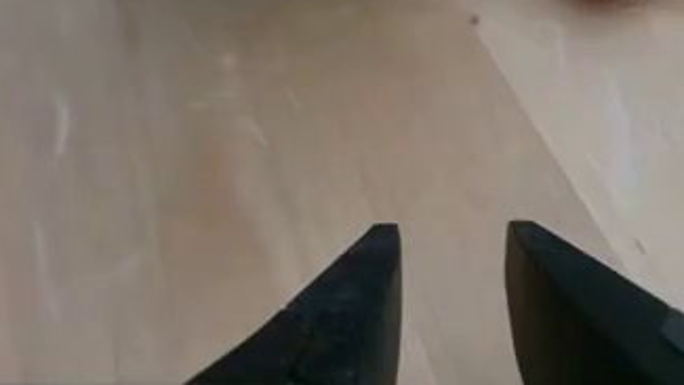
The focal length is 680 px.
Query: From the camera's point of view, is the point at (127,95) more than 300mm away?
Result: no
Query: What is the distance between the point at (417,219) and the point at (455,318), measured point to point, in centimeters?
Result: Somewhere around 2.5cm.
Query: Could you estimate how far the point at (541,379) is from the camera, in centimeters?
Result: Depth: 8.9cm.
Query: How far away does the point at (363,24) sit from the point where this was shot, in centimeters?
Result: Depth: 19.3cm.
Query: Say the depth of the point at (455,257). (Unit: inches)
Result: 5.8in from the camera.
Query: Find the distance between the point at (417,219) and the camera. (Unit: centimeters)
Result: 15.3cm from the camera.
